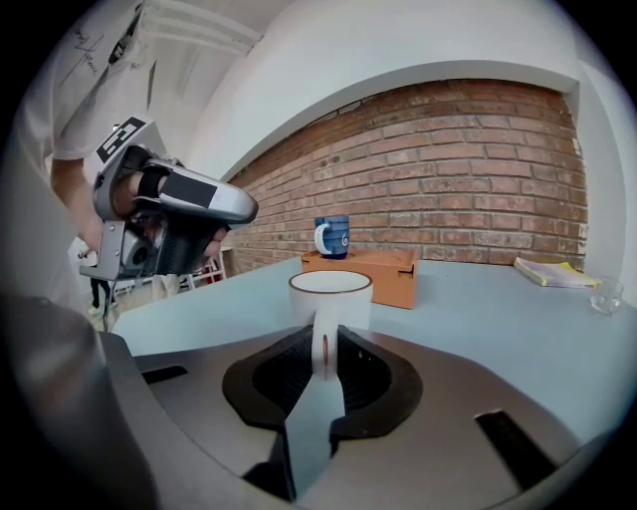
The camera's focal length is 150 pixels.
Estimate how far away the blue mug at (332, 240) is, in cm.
30.7
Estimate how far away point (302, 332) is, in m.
0.098
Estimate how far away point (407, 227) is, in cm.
50.1
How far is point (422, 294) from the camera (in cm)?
26.3
